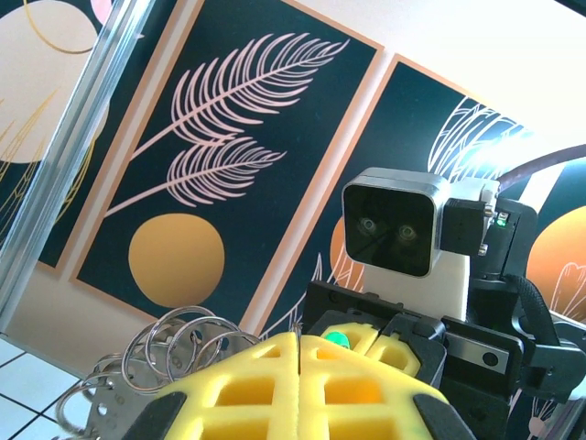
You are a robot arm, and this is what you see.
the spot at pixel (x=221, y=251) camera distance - 661 mm
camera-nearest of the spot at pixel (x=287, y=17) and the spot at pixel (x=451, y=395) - The spot at pixel (x=451, y=395)
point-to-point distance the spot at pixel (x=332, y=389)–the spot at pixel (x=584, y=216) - 774 mm
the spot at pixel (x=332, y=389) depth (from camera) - 72 mm
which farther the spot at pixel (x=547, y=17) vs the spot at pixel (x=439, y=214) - The spot at pixel (x=547, y=17)
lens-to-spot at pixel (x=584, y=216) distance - 645 mm
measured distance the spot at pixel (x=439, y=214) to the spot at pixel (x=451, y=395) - 83 mm
